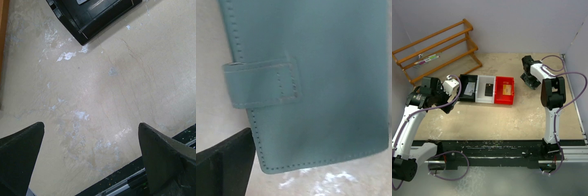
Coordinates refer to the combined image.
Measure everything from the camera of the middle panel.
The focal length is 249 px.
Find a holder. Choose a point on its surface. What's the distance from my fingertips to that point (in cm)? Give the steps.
Where the fingertips would meet: at (327, 133), depth ≈ 15.0 cm
Holder: at (309, 59), depth ≈ 12.2 cm
Ahead = object depth − fingertip depth = 12.2 − 15.0 = -2.8 cm
Right of the fingertips ≈ -0.8 cm
Down from the fingertips ≈ -3.9 cm
Total distance = √(ahead² + right² + down²) = √((-2.8)² + (-0.8)² + (-3.9)²) = 4.9 cm
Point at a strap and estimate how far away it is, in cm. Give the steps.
Location: (263, 81)
Edge pixels: (227, 88), (299, 77)
Apparent span = √((299 − 227)² + (88 − 77)²) = 73 px
Actual span ≈ 3.5 cm
Depth = focal length × actual span / apparent span = 249 × 3.5 / 73 = 11.9 cm
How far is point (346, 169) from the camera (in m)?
0.168
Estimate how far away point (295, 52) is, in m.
0.119
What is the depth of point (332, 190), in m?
0.174
